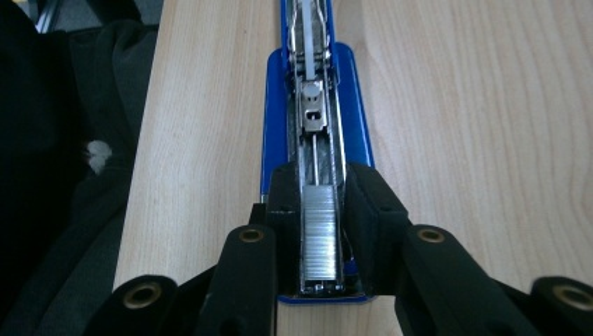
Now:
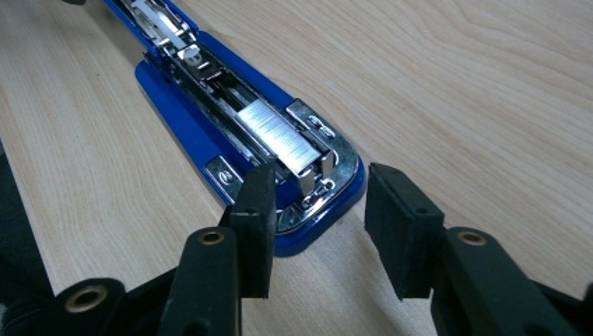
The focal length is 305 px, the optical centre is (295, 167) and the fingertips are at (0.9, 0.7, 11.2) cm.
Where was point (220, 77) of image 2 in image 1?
[318, 132]
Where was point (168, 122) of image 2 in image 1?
[265, 125]
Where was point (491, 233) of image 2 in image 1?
out of view
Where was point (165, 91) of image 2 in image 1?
[279, 94]
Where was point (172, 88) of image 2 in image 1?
[284, 95]
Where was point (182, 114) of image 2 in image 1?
[279, 124]
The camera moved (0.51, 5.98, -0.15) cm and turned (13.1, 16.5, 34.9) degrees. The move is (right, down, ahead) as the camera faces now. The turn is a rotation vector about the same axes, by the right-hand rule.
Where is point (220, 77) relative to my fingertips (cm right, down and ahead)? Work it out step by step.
Match in image 1: (318, 132)
Lens distortion: small
With the camera's turn undone = (318, 132) rotated by (-13.1, -16.5, -34.9) degrees = (230, 218)
Parallax in y = 218 − 77 = 141 px
Pixels from centre = 218 − 167 = 51 px
Depth = (focal length × move down − pixels from centre × move ahead) ÷ parallax = (305 × 5.98 − 51 × (-0.15)) ÷ 141 = (1823.9 − (-7.65)) ÷ 141 = 1831.55 ÷ 141 = 13.0 cm
Right of the camera = (x − centre x) × depth ÷ focal length = (220 − 295) × 13.0 ÷ 305 = -3.2 cm
Down from the camera = (y − centre y) × depth ÷ focal length = (77 − 167) × 13.0 ÷ 305 = -3.8 cm
Offset = (right, down, depth) − fingertips = (-3.2, -3.8, 13.0) − (0.9, 0.7, 11.2) = (-4.1, -4.5, 1.8) cm
Between the fingers? no
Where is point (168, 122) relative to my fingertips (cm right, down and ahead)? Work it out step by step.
Match in image 1: (265, 125)
Lens distortion: small
With the camera's turn undone = (265, 125) rotated by (-13.1, -16.5, -34.9) degrees = (177, 245)
Parallax in y = 245 − 122 = 123 px
Pixels from centre = 245 − 167 = 78 px
Depth = (focal length × move down − pixels from centre × move ahead) ÷ parallax = (305 × 5.98 − 78 × (-0.15)) ÷ 123 = (1823.9 − (-11.7)) ÷ 123 = 1835.6 ÷ 123 = 14.9 cm
Right of the camera = (x − centre x) × depth ÷ focal length = (168 − 295) × 14.9 ÷ 305 = -6.2 cm
Down from the camera = (y − centre y) × depth ÷ focal length = (122 − 167) × 14.9 ÷ 305 = -2.2 cm
Offset = (right, down, depth) − fingertips = (-6.2, -2.2, 14.9) − (0.9, 0.7, 11.2) = (-7.1, -2.9, 3.7) cm
Between the fingers? no
